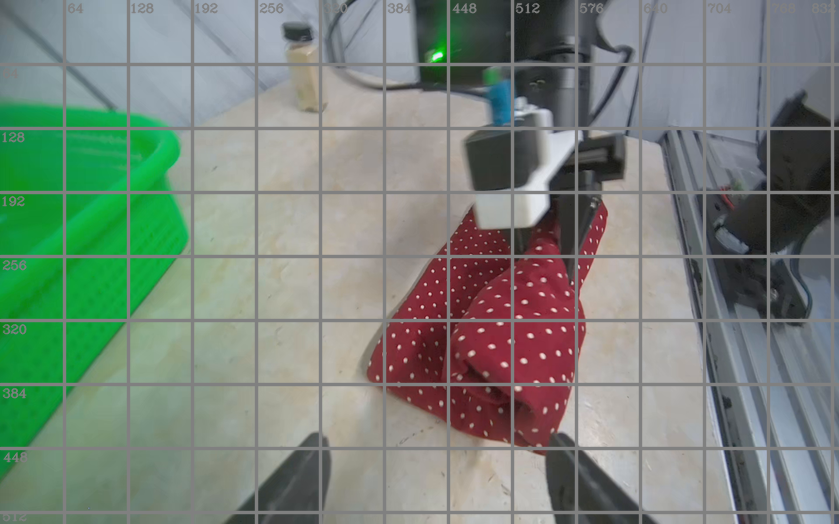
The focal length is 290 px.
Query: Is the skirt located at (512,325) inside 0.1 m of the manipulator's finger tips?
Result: Yes.
